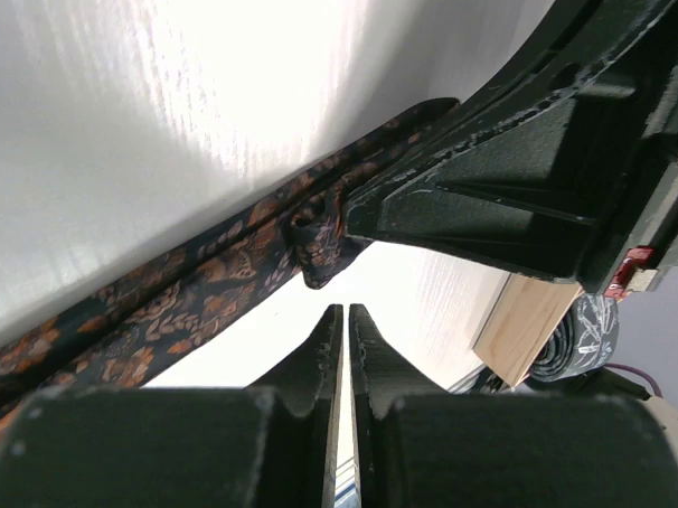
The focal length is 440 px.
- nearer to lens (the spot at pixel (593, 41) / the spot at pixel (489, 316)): spot at pixel (593, 41)
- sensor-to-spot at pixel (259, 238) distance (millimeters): 140
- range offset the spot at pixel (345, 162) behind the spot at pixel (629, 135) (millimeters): 39
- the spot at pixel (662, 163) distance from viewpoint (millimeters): 113
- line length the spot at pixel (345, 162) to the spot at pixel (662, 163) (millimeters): 94
